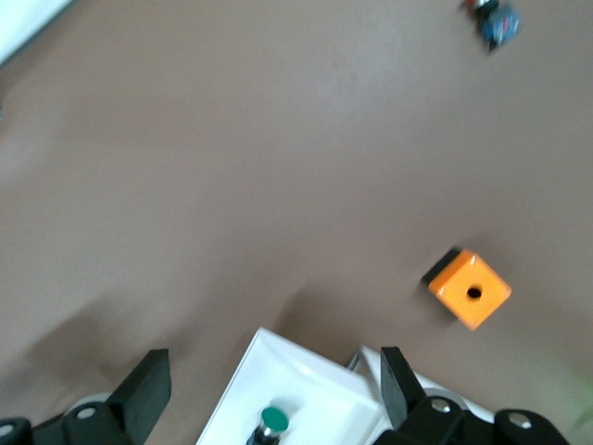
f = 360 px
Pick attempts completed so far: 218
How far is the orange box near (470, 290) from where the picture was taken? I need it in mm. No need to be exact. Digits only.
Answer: 494
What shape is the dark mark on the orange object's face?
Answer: The dark mark is round.
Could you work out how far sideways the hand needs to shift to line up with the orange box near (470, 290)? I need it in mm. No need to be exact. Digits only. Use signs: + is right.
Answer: 251
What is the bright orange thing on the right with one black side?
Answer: It looks like a small block, a bit like a die.
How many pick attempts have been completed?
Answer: So far, 218 pick attempts have been completed.
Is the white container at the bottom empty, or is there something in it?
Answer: It has something in it.
